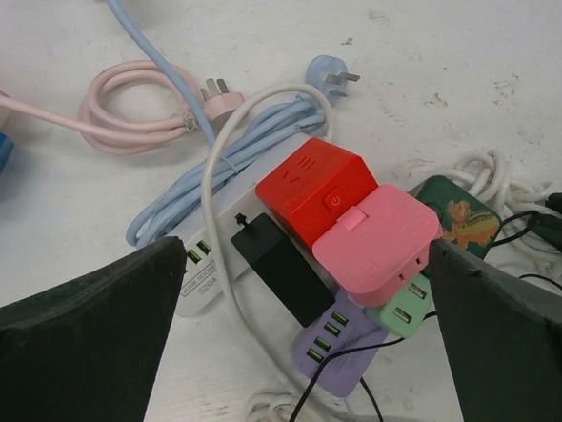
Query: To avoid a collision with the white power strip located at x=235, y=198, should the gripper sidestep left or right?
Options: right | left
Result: right
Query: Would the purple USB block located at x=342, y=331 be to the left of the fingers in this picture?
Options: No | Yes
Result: No
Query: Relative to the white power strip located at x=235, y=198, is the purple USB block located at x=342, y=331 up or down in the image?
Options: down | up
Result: down
